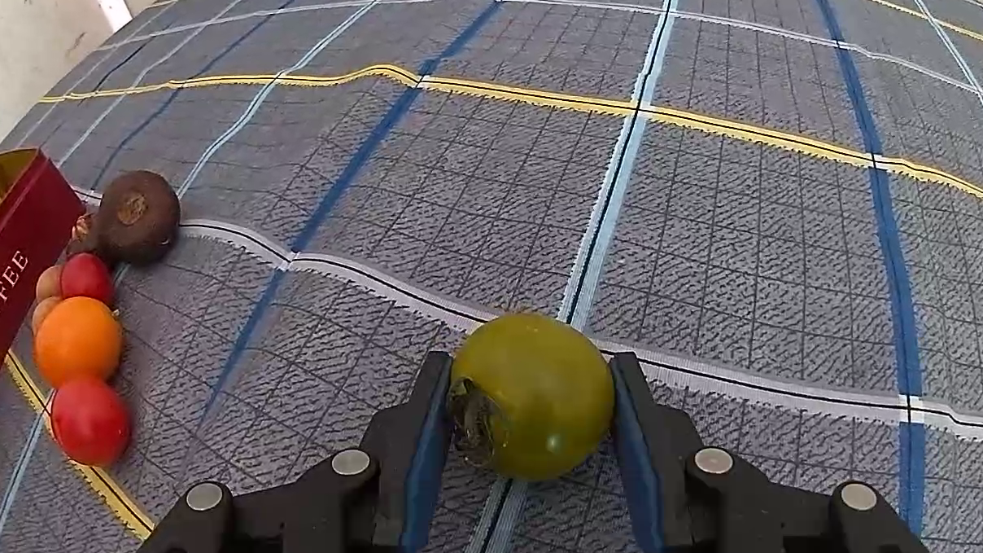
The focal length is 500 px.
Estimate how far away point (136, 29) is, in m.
0.45
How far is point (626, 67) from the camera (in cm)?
22.5
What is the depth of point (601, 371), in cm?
10.2
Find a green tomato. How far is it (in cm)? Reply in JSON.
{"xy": [531, 397], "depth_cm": 9.4}
